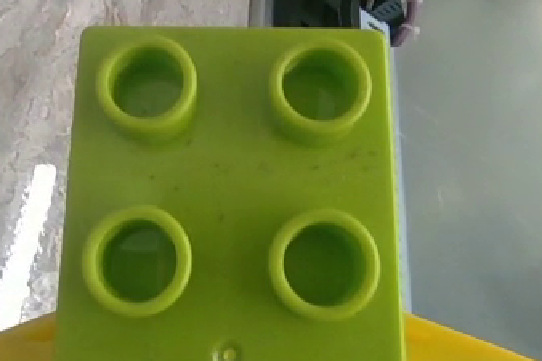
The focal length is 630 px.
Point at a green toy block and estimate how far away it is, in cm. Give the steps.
Location: (230, 350)
Endpoints: (63, 257), (396, 257)
Size in pixels = 396 − 63 = 333 px
Actual size ≈ 2.9 cm
Depth = focal length × actual size / size in pixels = 630 × 2.9 / 333 = 5.5 cm
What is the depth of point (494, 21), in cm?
62.7
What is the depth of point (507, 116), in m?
0.560
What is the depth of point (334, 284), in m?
0.056
